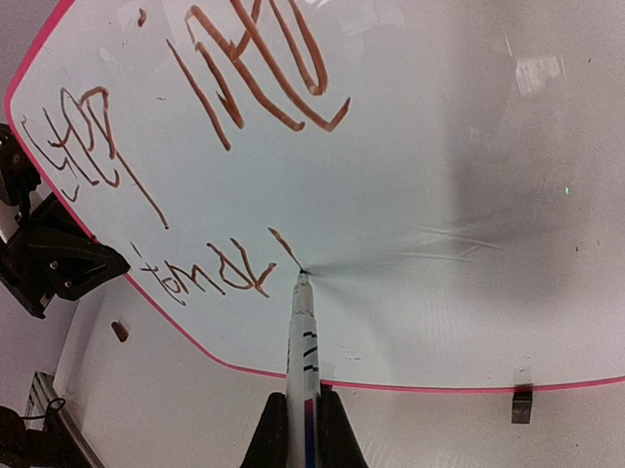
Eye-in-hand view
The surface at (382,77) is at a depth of 8.1 cm.
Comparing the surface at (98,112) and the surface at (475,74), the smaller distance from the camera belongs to the surface at (475,74).
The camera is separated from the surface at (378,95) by 8.5 cm.
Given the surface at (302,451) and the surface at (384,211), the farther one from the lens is the surface at (384,211).
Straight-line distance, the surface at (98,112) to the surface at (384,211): 12.3 cm.
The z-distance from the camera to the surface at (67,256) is 19.5 cm.
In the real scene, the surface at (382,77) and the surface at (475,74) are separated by 2.5 cm, point to point.
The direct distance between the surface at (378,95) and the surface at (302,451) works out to 9.4 cm.
